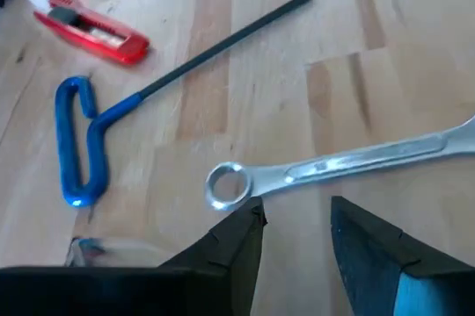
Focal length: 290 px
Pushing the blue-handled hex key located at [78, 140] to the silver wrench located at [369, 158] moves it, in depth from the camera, closer
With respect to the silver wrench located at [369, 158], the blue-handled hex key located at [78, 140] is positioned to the left in the frame.
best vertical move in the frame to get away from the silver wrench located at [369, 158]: down
